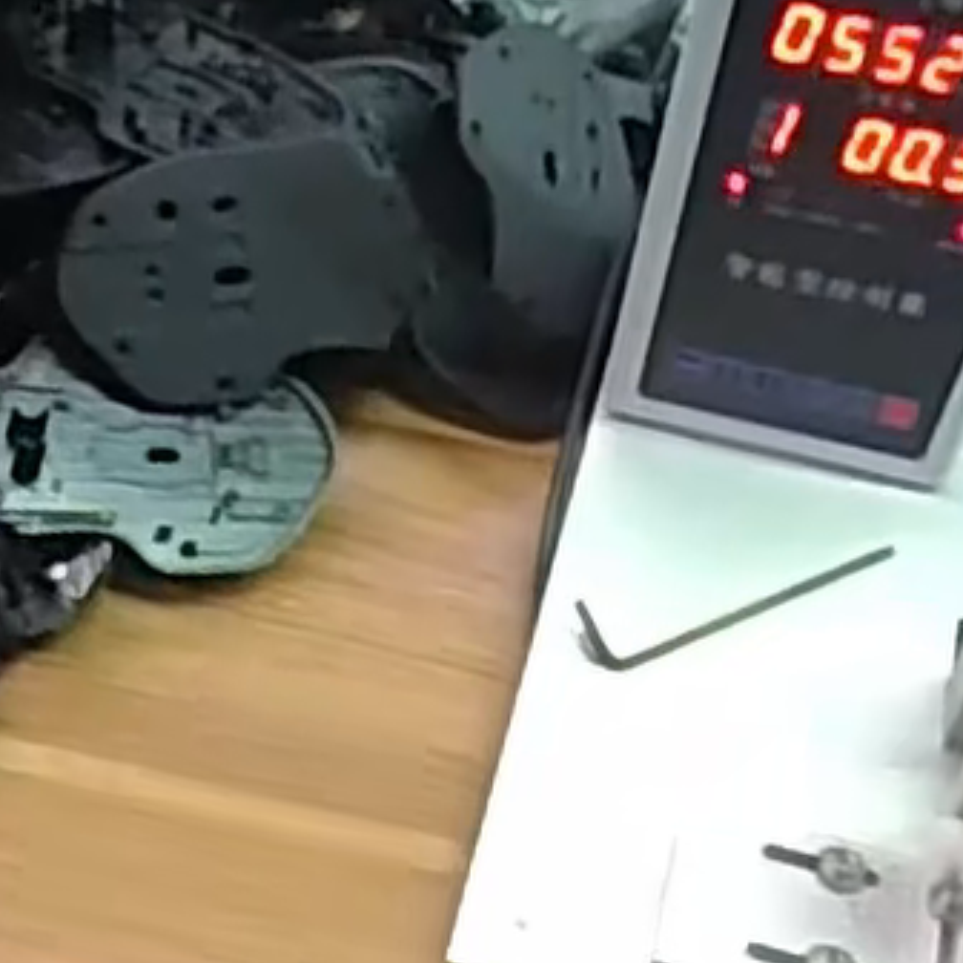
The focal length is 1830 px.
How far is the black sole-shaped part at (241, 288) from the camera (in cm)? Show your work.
Edges: (52, 265), (430, 265)
True size ≈ 11.8 cm
Size in pixels = 430 - 52 = 378 px
Depth = focal length * true size / size in pixels = 1830 * 11.8 / 378 = 57.1 cm
